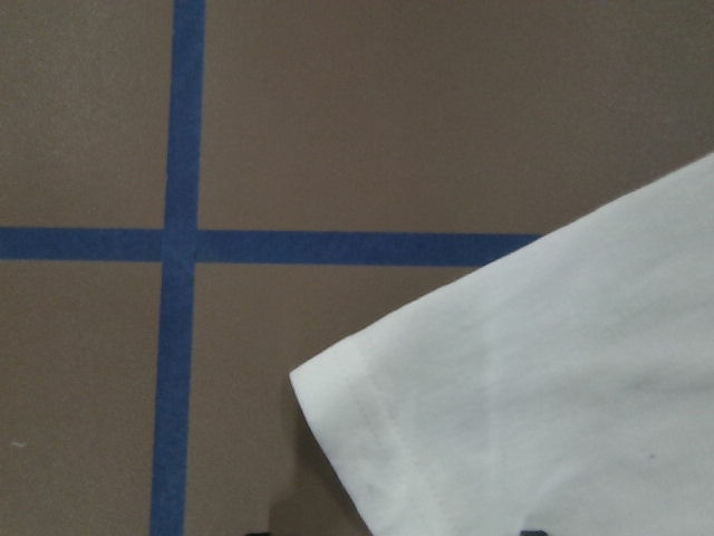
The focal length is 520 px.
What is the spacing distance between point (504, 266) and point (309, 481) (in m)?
0.083

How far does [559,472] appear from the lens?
0.145 meters

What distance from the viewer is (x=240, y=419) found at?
149 mm

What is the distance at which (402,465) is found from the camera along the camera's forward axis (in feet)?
0.479

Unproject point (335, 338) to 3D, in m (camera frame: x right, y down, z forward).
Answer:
(-0.006, 0.020, 0.151)

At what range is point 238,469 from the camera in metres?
0.148

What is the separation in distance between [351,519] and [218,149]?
0.114 metres

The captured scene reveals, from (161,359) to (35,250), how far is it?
0.165 feet

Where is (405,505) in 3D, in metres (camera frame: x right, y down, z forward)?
(0.013, 0.066, 0.145)

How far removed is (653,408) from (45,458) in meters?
0.174

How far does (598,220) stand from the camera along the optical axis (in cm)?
15.0

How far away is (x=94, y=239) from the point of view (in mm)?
154

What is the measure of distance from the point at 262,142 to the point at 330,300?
0.052 meters

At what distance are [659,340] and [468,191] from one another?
0.069 m

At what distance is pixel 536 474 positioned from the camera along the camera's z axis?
0.145 metres

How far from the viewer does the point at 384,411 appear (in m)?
0.147

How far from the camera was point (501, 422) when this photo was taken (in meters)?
0.146

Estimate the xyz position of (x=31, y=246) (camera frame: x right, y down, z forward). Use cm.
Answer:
(-9.7, -0.7, 15.4)
